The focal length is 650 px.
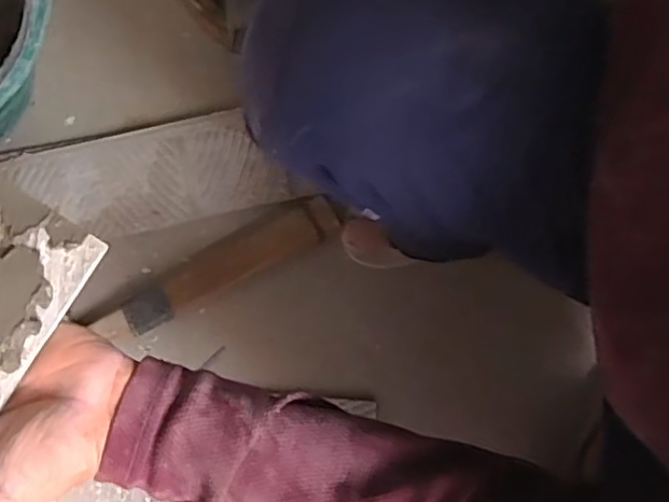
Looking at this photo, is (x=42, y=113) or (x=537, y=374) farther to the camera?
(x=537, y=374)

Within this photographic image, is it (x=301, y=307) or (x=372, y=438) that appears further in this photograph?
(x=301, y=307)

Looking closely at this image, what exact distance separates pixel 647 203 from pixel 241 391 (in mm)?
201

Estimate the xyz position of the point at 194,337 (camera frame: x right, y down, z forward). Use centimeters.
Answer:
(-13.3, 8.2, 59.5)

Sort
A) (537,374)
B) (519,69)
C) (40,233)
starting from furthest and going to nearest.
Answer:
(537,374), (40,233), (519,69)

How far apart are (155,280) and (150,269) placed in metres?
0.013

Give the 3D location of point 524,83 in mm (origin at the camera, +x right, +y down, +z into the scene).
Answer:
(73, -66, 280)

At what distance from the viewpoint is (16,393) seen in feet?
1.003

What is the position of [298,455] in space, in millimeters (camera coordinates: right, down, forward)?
(-19, 101, 319)

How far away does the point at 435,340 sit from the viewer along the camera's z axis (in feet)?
2.208

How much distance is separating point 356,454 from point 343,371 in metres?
0.307

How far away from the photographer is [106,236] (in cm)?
58.1

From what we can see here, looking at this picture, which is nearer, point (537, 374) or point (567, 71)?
point (567, 71)

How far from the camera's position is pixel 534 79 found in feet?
0.923

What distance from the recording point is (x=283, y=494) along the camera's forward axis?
0.310 m

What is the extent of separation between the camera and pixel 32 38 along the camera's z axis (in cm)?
45.0

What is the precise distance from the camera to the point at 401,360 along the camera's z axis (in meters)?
0.657

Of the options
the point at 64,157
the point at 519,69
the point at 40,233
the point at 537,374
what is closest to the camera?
the point at 519,69

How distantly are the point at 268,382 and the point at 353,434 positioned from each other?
0.288m

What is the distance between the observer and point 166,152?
24.02 inches

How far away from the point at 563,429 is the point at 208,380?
45.5 centimetres

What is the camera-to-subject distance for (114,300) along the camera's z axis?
1.947 feet

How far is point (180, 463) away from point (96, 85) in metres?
0.460
